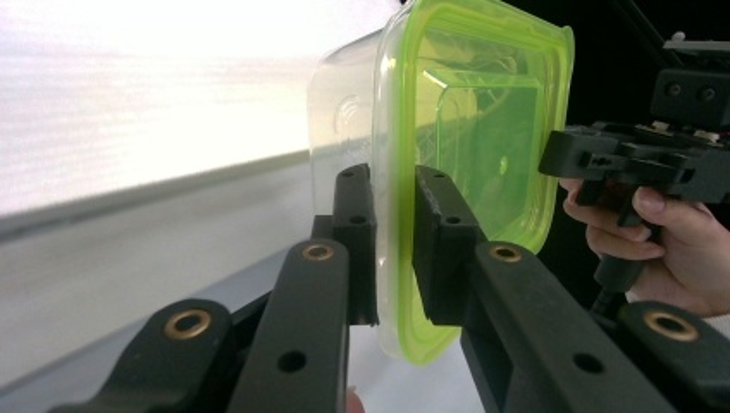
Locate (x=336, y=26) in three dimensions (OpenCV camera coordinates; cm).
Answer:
(-4.3, -26.8, 55.4)

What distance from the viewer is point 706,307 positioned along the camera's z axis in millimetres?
271

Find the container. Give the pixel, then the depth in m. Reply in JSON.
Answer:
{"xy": [482, 129], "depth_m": 0.188}

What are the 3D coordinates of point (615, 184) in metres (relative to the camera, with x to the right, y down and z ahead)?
(0.170, -0.015, 0.253)

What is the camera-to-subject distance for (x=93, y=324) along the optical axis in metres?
0.246

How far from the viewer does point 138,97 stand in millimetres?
346

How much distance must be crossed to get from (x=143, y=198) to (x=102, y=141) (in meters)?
0.060

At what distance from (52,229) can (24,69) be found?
13.9 centimetres

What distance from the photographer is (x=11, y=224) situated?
246mm

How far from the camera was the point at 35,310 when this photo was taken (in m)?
0.231

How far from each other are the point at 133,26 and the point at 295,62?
0.184 metres

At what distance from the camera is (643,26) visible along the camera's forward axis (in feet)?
3.097

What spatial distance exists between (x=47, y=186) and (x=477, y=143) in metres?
0.300

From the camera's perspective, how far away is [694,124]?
0.746 ft

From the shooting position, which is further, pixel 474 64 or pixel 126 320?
pixel 126 320

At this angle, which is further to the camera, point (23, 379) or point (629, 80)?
point (629, 80)

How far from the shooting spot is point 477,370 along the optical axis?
75 millimetres

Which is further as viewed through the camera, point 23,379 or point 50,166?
point 50,166
